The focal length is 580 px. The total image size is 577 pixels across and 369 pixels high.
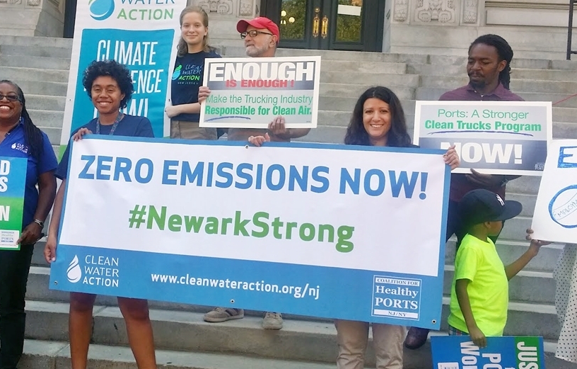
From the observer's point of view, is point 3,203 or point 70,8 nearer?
point 3,203

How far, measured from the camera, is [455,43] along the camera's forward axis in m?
8.86

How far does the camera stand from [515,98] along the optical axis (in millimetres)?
3517

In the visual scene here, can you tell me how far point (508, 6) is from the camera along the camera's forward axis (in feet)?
31.4

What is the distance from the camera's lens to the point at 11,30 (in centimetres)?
932

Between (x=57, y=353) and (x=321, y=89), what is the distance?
4.36 meters

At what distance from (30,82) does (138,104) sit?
10.8 ft

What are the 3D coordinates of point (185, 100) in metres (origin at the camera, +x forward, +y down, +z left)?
(4.16, -0.60, 0.73)

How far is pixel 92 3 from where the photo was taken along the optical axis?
15.4 feet

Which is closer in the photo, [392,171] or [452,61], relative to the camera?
[392,171]

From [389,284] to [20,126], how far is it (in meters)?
2.36

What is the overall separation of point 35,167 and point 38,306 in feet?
3.87

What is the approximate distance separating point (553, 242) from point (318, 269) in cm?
121

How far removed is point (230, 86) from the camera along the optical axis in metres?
3.68

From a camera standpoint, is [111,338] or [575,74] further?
[575,74]

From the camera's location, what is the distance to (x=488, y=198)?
3.00 m

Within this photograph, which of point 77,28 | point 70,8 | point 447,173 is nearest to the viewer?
point 447,173

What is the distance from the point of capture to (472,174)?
334 cm

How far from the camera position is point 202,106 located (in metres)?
3.74

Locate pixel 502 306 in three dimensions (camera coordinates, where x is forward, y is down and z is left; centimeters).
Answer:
(298, 62, -110)

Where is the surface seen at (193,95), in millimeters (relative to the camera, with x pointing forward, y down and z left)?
(4125, -625, 672)

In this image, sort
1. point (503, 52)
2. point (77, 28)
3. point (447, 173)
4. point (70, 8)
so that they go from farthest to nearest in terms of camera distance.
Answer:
point (70, 8)
point (77, 28)
point (503, 52)
point (447, 173)

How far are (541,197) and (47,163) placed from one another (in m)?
2.84
